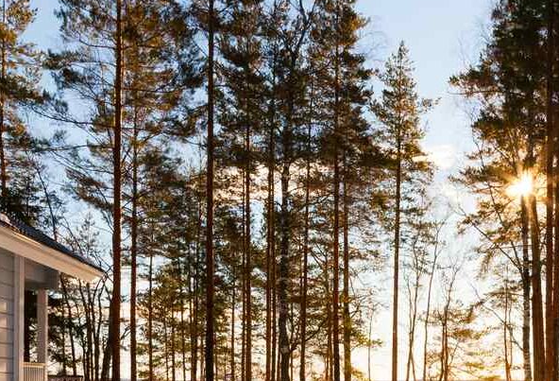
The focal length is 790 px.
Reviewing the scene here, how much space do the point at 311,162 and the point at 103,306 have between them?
1156 cm

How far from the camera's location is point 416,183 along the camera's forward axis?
24.1 metres

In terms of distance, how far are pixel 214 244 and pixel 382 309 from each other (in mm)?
6290

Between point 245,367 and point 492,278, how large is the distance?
861 cm

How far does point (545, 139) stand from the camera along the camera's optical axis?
51.8 feet

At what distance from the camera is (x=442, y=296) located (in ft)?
111

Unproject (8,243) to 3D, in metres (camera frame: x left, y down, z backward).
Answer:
(4.12, 0.81, -12.29)

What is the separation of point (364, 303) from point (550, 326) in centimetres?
1102

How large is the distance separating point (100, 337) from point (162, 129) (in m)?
12.8

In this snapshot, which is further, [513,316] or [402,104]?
[513,316]

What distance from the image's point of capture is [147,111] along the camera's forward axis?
2161cm

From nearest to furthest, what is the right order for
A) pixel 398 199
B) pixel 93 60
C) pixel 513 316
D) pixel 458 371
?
pixel 93 60 < pixel 398 199 < pixel 513 316 < pixel 458 371

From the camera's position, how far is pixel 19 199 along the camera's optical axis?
972 inches

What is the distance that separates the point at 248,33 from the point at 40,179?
1039 cm

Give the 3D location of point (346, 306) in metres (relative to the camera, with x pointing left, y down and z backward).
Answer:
(-1.91, 3.31, -22.22)

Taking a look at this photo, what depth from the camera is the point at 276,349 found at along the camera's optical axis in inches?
1063

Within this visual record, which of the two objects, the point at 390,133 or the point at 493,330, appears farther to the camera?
the point at 493,330

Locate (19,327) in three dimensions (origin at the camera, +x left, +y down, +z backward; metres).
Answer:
(4.40, 2.33, -13.68)

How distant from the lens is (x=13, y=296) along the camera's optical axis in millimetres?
13683

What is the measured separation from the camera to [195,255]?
1099 inches

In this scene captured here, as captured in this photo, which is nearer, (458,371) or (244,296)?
(244,296)

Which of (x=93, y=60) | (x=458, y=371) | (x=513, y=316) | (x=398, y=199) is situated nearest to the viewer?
(x=93, y=60)

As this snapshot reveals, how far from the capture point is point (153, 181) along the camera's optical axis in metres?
22.3
